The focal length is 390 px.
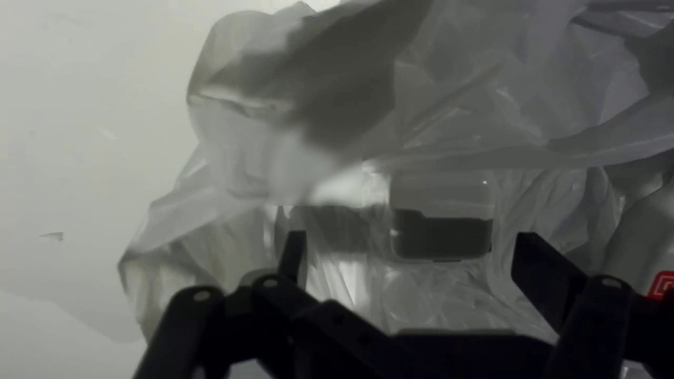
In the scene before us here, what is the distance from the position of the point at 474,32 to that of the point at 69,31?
17.8 centimetres

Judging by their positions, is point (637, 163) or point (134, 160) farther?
point (134, 160)

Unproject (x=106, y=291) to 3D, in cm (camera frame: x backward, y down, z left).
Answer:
(-24.5, 6.4, 14.7)

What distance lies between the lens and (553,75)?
0.16 m

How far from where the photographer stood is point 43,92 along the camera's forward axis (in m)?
0.19

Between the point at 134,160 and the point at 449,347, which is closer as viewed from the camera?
the point at 449,347

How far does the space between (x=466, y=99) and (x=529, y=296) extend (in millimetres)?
83

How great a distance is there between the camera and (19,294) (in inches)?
10.00

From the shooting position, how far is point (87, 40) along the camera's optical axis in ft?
0.58

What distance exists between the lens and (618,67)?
0.516 feet

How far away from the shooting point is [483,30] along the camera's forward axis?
0.514 ft

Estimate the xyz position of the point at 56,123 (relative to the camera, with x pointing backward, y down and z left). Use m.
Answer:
(-0.197, -0.034, 0.143)

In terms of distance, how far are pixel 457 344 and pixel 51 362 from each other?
1.039ft

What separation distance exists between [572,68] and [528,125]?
27 mm

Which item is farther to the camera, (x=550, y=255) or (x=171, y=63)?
(x=171, y=63)

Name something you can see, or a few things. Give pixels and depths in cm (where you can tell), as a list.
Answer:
- white-and-red box (662, 283)
- white plastic bag (463, 95): 16.5 cm

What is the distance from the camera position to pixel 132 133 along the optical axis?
195 millimetres

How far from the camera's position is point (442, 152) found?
170 millimetres
